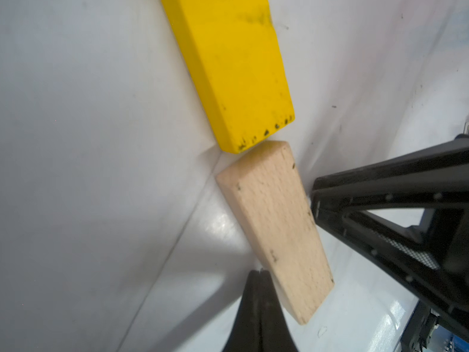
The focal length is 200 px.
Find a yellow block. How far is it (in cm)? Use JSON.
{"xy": [223, 28], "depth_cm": 5.6}
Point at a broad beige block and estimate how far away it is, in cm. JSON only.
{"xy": [260, 182], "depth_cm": 7.4}
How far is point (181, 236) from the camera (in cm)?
7.4
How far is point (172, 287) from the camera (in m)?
0.07
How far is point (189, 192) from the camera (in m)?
0.07
